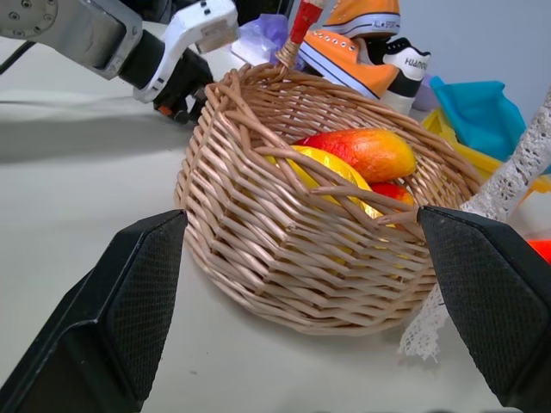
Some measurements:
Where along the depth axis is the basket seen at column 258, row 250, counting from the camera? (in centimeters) around 18 centimeters
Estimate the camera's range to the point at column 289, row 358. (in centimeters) around 20 centimeters
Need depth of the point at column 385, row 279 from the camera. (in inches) around 7 inches
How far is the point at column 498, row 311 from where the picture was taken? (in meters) around 0.07 meters
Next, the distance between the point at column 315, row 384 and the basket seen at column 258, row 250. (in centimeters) around 8 centimeters
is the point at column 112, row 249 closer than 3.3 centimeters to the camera no
